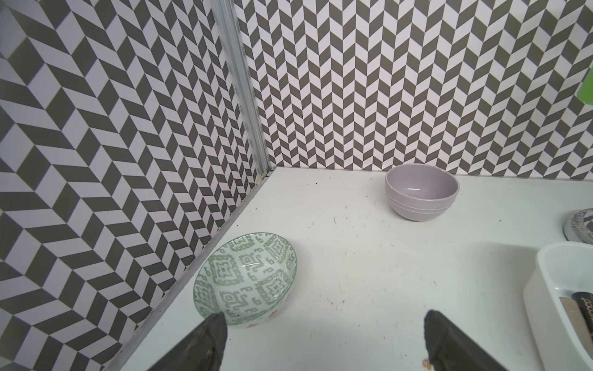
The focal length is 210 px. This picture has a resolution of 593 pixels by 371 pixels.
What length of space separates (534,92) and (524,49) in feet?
0.267

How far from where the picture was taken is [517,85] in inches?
15.71

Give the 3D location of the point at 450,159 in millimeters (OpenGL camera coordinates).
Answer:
(323, 91, -495)

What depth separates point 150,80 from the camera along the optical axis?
0.939 feet

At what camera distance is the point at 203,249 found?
1.297 ft

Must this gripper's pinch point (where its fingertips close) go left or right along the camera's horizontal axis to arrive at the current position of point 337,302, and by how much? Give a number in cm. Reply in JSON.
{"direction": "right", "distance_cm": 2.9}

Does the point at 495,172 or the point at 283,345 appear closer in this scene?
the point at 283,345

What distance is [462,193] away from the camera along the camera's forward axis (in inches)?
17.02

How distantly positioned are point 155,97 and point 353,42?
14.51 inches

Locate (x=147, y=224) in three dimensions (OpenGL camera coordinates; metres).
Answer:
(-0.241, -0.034, -0.298)

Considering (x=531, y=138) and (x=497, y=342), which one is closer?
(x=497, y=342)

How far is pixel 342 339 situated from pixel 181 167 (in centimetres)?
34.1

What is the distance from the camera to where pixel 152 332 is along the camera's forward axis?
281mm

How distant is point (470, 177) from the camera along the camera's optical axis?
47.6 centimetres

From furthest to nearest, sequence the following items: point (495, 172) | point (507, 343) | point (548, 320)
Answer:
point (495, 172) > point (507, 343) > point (548, 320)

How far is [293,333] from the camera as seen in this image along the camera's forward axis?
0.249 metres

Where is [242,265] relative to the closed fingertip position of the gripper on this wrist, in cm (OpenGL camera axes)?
(-10.0, -3.6, -19.4)

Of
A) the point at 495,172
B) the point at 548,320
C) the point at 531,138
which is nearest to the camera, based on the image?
the point at 548,320

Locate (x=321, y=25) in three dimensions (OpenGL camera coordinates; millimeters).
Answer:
(15, 327, -418)

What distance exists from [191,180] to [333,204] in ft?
0.889

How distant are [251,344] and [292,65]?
49.7cm

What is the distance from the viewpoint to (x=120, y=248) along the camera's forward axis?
26.8cm

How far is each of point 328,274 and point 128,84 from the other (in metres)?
0.353

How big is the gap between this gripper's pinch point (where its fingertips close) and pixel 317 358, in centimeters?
17.3

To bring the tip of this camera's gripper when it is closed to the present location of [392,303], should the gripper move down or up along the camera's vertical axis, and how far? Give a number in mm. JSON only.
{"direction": "down", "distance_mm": 74}

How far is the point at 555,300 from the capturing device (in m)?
0.192

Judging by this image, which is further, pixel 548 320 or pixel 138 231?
pixel 138 231
